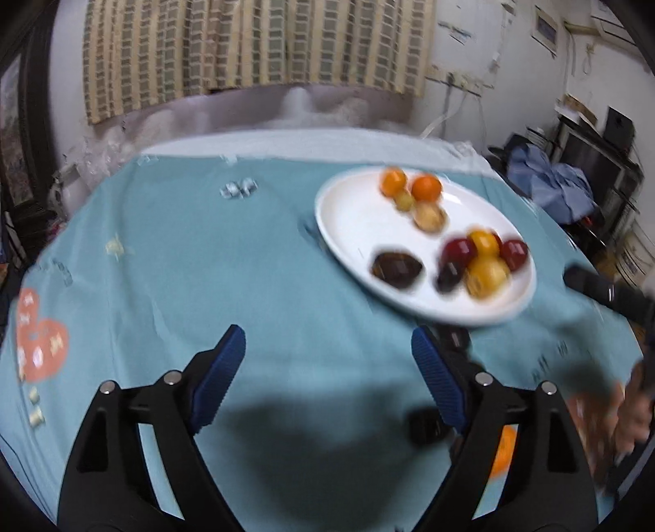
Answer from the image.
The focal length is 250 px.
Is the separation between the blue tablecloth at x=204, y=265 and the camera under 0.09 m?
no
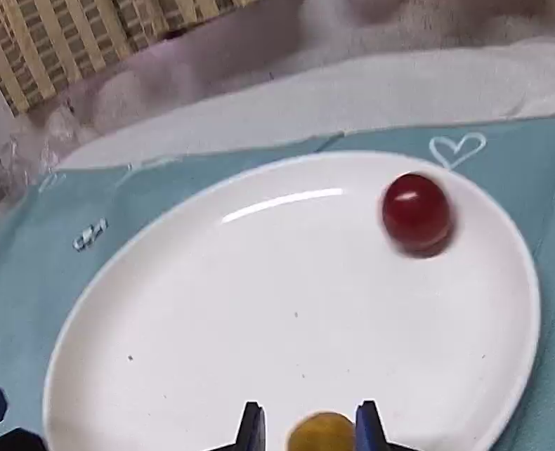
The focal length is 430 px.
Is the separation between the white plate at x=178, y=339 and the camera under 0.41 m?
yes
